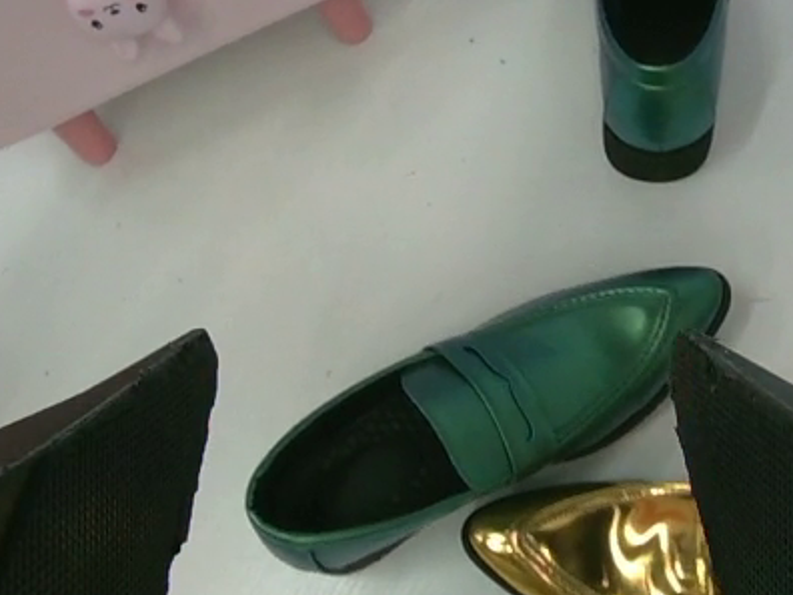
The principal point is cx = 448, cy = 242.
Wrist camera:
Please state where the green loafer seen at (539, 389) is relative to the camera as three numbers (x, y, z) in centimeters, using axes x right, y down, z forward.
(4.9, 7.9, 42.1)
Tell me the x, y, z offset in centimeters from the gripper's fingertips to the gold shoe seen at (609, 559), along camera axes x right, y down, z forward.
(8.5, 14.3, 25.3)
